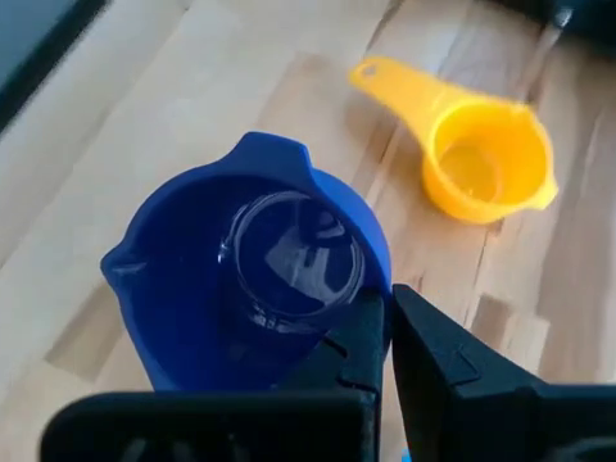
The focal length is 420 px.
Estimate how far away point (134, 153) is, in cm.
26.5
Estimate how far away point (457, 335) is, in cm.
7.6
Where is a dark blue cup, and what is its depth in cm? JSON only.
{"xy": [244, 261], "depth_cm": 13.8}
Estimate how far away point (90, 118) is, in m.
0.27
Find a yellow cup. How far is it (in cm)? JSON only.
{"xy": [481, 135], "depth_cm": 26.3}
